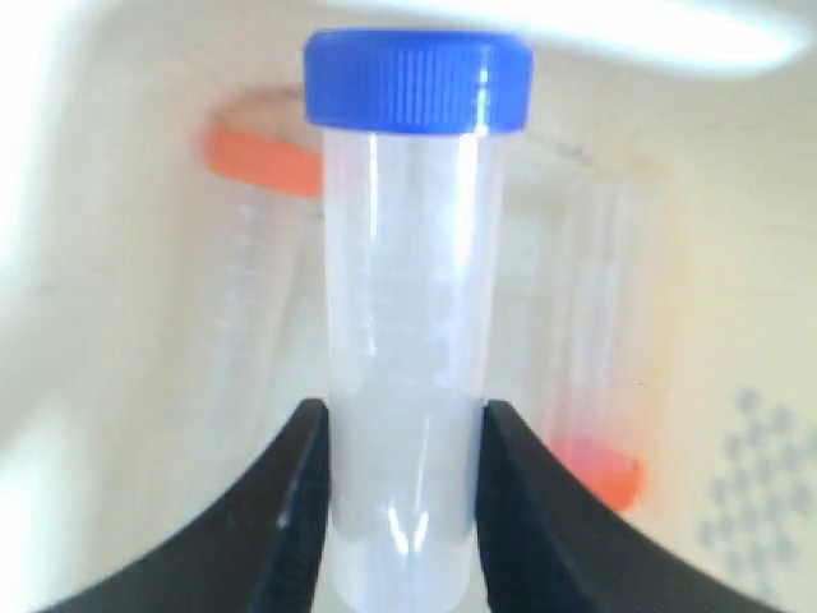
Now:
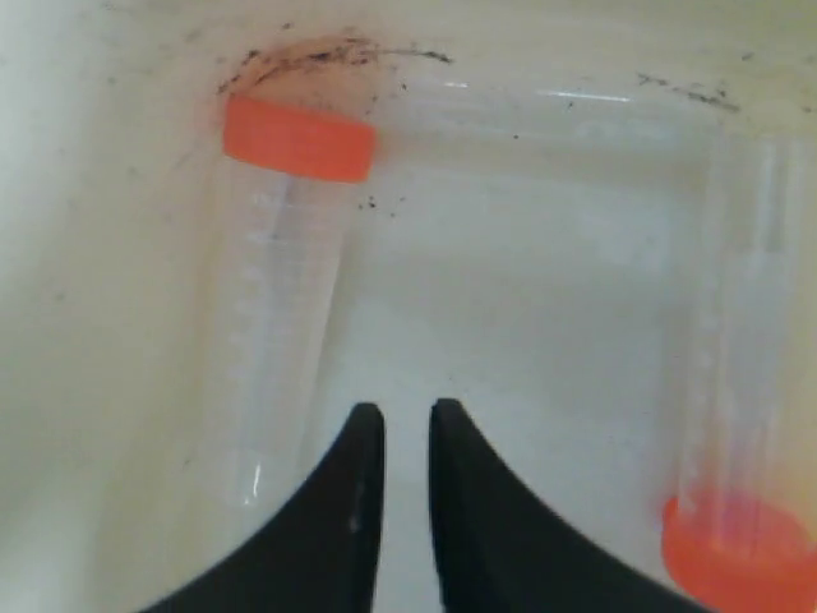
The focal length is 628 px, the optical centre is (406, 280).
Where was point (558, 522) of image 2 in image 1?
on the gripper
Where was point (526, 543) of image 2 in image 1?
on the gripper
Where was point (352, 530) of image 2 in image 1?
on the gripper
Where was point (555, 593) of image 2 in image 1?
on the gripper
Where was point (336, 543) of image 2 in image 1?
on the gripper
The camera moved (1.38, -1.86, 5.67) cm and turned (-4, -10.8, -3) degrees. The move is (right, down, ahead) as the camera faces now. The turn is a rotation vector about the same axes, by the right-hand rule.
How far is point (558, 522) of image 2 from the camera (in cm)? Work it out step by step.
Same point in image 1: it moves with the camera, so can't triangulate
Estimated depth ≈ 7.8 cm
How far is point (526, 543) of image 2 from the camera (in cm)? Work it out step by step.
Same point in image 1: it moves with the camera, so can't triangulate
Estimated depth ≈ 7.2 cm
